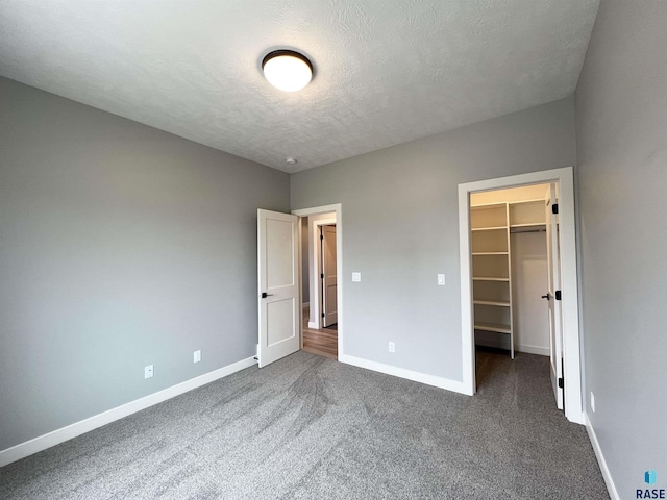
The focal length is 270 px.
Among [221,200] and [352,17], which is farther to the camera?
[221,200]

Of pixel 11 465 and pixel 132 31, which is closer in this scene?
pixel 132 31

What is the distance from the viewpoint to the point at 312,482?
1.66m

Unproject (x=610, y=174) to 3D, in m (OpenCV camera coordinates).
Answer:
(1.47, -0.40, 1.42)

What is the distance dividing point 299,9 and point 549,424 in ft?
11.1

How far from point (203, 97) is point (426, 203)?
2322 mm

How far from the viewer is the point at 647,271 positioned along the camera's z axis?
1042 millimetres

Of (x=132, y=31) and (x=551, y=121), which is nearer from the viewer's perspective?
(x=132, y=31)

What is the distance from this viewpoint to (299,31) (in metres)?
1.57

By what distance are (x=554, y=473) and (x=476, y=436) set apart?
0.47m

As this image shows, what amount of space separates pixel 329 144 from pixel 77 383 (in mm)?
3210

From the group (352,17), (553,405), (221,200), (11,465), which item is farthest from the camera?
(221,200)

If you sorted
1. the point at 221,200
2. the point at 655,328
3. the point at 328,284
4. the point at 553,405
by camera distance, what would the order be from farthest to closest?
the point at 328,284 → the point at 221,200 → the point at 553,405 → the point at 655,328

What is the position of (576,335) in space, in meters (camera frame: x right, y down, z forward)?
(1.97, 0.70, 2.18)

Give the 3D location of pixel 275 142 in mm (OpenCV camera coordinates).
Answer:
(-653, -1217, 3035)

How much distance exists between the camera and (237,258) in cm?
340

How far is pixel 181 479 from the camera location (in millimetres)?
1698

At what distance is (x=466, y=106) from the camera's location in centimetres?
237

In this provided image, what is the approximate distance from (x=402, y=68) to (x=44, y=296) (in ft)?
10.2

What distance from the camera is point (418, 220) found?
9.81ft

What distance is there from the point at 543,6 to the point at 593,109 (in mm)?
716

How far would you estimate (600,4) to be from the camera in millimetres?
1390

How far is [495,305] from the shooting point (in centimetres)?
394
